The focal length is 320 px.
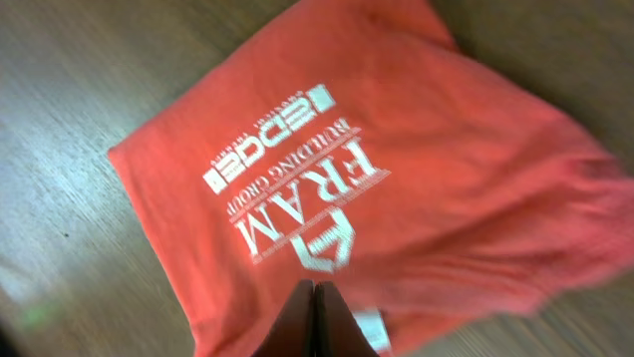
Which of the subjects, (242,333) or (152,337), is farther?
(152,337)

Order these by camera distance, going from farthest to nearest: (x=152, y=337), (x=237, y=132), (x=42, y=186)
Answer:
(x=42, y=186) > (x=152, y=337) > (x=237, y=132)

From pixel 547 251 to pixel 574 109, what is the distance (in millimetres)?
97

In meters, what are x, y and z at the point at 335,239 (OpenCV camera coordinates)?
(0.011, 0.036, 0.190)

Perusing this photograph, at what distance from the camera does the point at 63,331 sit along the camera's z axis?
26.1cm

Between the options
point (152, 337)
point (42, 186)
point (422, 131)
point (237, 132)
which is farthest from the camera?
point (42, 186)

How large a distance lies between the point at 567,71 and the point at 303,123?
0.16m

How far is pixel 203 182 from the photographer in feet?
0.69

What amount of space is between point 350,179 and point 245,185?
0.217 ft

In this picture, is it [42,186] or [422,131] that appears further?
[42,186]

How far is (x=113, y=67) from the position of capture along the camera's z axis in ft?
0.84

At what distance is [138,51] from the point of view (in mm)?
252

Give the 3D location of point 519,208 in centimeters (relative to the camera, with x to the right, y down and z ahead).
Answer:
(10.2, 1.5, 16.2)

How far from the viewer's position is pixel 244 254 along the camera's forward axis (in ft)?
0.68

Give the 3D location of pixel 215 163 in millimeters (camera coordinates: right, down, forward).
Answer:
(-65, -10, 207)

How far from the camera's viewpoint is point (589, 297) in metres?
0.19

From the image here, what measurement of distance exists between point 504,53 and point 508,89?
1.88 inches

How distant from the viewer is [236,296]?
208 millimetres

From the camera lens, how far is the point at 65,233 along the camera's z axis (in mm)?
262

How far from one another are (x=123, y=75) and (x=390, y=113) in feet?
0.70

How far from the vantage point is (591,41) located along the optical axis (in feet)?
0.63

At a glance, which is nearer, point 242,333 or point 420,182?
point 420,182

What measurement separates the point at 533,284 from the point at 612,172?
6.3cm
